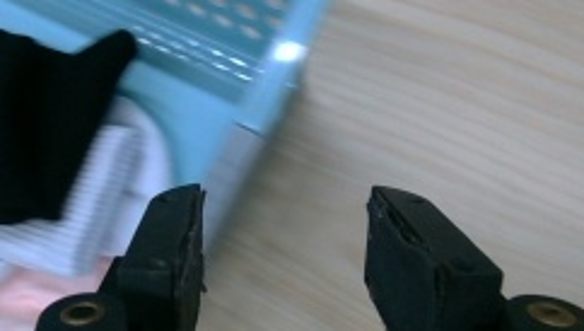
Ranking pixel (237, 165) and pixel (47, 73) by distance from the camera, which comes out farther? Pixel (47, 73).
Is pixel (517, 291) in excess of 4 inches from the lens? Yes.
Tell me how far into the scene pixel (565, 3) sits, measured from the camera. Round it. Say it as you would aloud. Ten inches.
From the camera, how far is pixel (201, 329)? Round it. Say it as you would aloud. Nine inches.
Is pixel (527, 39) at less than 4 inches from the camera? No.
depth from camera for pixel (476, 117)
Round it. Say it as you would aloud. Ten inches.
